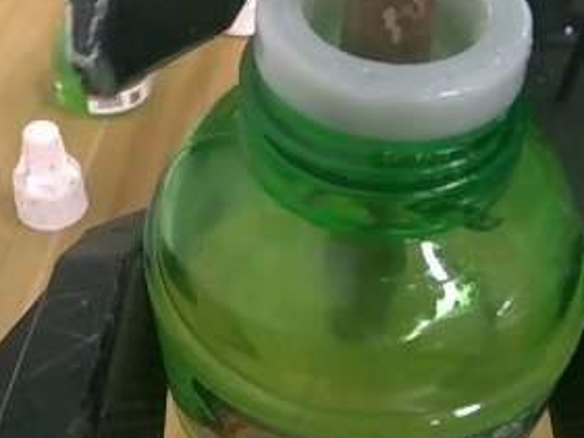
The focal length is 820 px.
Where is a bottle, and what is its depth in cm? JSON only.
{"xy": [366, 241], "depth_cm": 6.4}
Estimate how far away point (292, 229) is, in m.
0.065
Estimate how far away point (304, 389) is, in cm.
6.7
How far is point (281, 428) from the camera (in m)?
0.069
